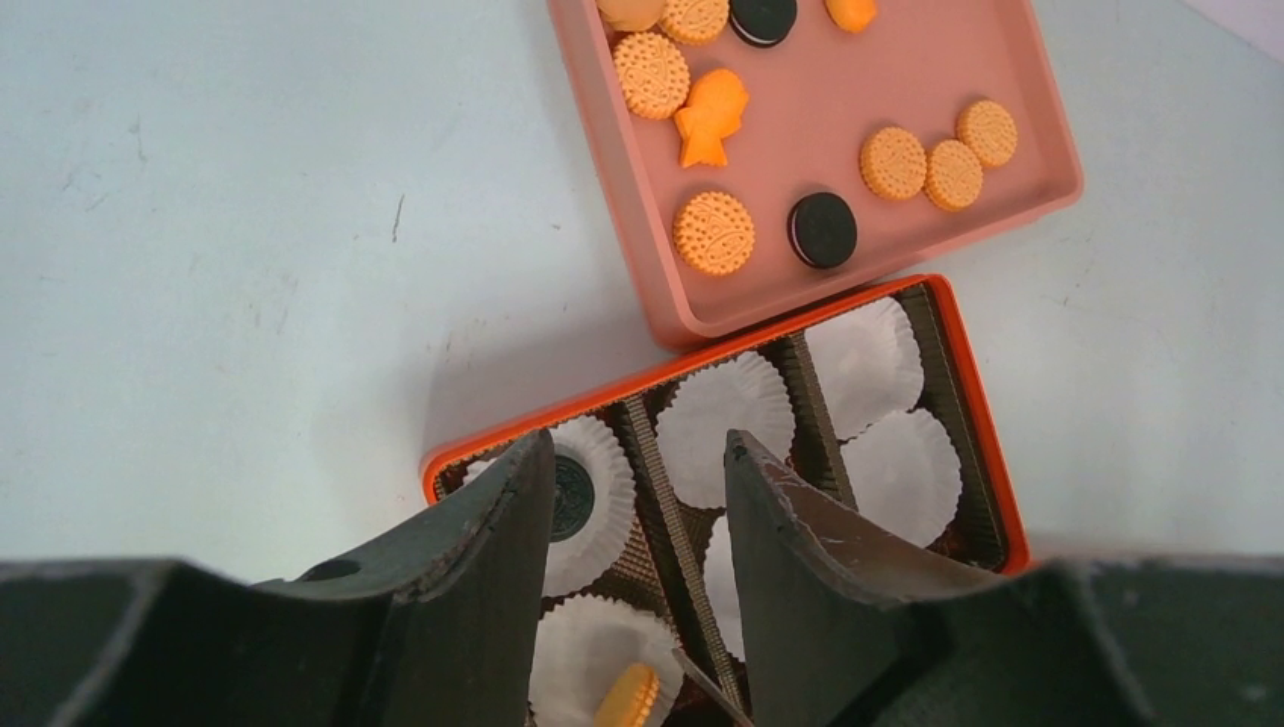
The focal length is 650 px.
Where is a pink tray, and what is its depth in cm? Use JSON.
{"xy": [942, 53], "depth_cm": 45.3}
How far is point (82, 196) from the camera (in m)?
0.290
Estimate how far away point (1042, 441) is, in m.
0.494
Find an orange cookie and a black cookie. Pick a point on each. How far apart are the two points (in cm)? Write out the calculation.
Orange cookie: at (710, 226), depth ≈ 36.8 cm
Black cookie: at (822, 220), depth ≈ 39.6 cm
Gap in the image plane ≈ 7.2 cm
Depth gap = 39.6 - 36.8 = 2.8 cm
Total distance = √(gap in the image plane² + depth gap²) = √(7.2² + 2.8²) = 7.7 cm
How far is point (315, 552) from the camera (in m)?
0.315
